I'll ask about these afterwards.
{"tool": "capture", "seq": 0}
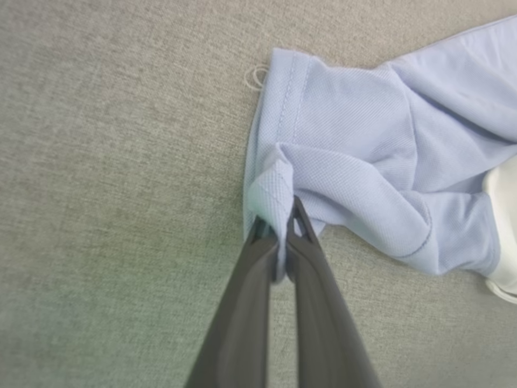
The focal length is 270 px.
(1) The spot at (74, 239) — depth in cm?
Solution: 9.6 centimeters
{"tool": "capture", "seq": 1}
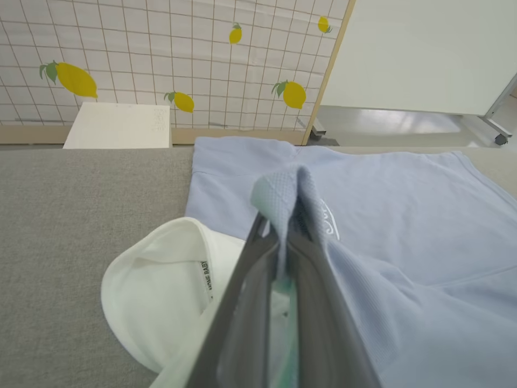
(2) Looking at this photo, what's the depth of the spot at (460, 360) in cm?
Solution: 18.5 centimeters
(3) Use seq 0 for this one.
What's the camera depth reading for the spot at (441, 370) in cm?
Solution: 16.2 centimeters
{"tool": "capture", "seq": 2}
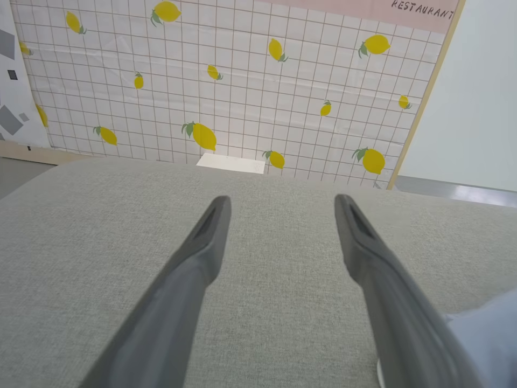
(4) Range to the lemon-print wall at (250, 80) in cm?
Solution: 77.4 centimeters
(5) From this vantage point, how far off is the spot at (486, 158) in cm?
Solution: 99.2 centimeters
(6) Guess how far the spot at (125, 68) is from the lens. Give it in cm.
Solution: 78.7 centimeters
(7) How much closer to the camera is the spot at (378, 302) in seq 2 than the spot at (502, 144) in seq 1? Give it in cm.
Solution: 122.9 centimeters
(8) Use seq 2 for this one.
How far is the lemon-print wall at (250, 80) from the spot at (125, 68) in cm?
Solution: 38.2 centimeters
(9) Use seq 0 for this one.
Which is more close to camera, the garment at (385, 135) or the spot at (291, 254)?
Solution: the spot at (291, 254)
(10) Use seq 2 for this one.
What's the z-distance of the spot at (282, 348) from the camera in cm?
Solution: 18.4 centimeters
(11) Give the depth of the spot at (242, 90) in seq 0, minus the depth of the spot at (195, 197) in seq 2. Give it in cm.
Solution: -21.1 centimeters
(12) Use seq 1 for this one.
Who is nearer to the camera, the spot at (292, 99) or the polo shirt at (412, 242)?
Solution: the polo shirt at (412, 242)
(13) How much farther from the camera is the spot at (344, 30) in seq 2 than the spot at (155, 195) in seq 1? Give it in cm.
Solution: 42.5 centimeters
